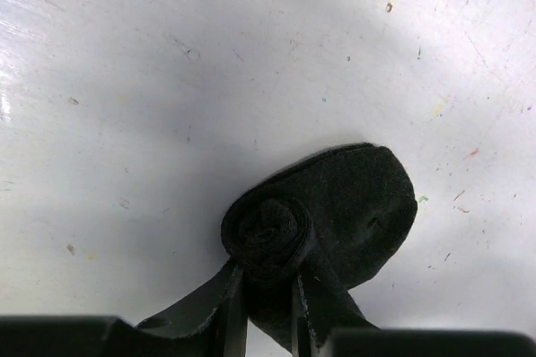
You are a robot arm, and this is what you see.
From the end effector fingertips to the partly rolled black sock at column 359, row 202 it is 4.5cm.
